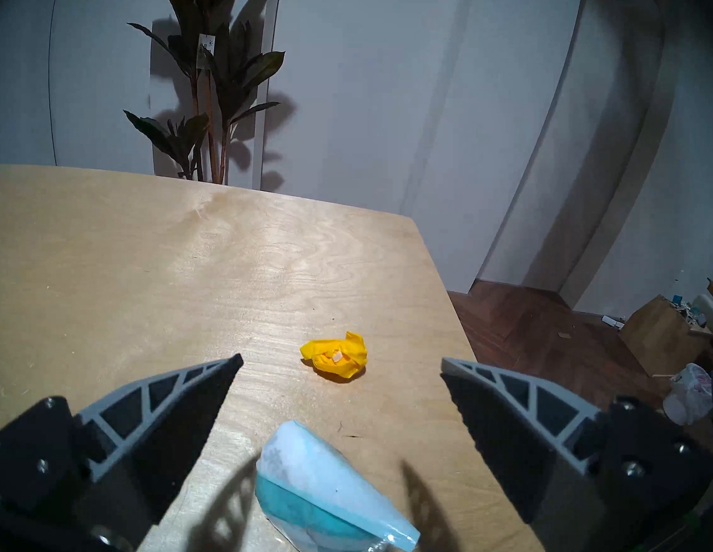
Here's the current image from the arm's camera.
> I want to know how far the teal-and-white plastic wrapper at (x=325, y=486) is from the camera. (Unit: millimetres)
About 121mm.
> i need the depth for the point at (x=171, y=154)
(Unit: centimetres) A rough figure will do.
Somewhere near 111cm.
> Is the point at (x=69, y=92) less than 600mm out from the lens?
No.
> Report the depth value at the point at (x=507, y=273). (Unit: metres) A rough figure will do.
I'd estimate 1.99m.
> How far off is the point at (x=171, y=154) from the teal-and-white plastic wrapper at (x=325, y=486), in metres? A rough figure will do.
Somewhere around 1.35m.
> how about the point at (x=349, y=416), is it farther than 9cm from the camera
Yes.
